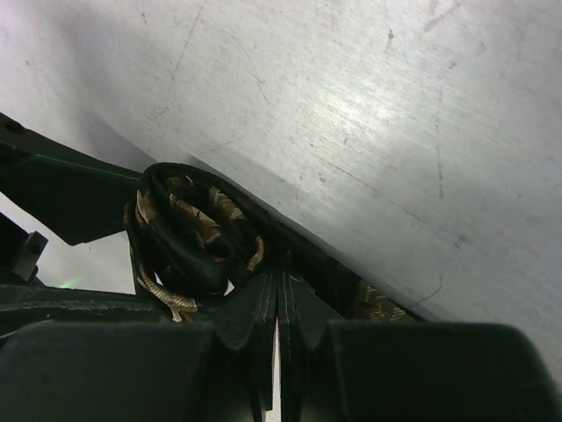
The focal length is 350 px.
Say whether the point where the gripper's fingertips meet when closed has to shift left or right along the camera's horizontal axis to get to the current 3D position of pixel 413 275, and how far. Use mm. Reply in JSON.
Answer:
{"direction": "right", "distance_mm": 51}

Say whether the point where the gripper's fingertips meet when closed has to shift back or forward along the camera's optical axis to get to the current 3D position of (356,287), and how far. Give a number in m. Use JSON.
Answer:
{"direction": "back", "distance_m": 0.018}

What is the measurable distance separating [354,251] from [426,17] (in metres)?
0.080

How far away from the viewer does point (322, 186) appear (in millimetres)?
127

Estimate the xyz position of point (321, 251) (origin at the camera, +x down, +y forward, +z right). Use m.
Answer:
(0.017, 0.137, 0.017)

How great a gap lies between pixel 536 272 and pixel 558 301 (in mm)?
10

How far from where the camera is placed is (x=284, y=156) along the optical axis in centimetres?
13.1

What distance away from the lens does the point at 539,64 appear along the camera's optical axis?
80 mm

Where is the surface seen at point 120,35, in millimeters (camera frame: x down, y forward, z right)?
(-76, 150, -70)

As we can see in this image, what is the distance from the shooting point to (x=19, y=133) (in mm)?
151

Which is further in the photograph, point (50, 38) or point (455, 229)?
point (50, 38)

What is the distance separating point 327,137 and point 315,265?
0.162ft

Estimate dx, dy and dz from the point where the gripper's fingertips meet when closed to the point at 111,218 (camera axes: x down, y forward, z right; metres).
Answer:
(-0.014, 0.025, -0.082)

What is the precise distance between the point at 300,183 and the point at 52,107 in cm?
17.3

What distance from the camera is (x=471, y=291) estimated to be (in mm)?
113

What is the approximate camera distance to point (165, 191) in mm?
139

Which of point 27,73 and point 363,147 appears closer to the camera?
point 363,147

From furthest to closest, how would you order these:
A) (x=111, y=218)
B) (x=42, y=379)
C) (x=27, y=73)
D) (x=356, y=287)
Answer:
(x=27, y=73)
(x=111, y=218)
(x=356, y=287)
(x=42, y=379)

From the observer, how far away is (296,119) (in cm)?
12.1

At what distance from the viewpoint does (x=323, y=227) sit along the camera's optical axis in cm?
13.5

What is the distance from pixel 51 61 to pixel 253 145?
13.8cm

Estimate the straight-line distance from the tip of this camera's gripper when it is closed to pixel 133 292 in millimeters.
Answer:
161

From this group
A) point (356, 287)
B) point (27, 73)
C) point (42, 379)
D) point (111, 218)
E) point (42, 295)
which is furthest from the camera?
point (27, 73)

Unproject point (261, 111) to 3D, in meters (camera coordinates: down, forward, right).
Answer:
(-0.036, 0.128, -0.007)

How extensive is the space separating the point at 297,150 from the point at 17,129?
126 mm

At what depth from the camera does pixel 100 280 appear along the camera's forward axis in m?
0.287
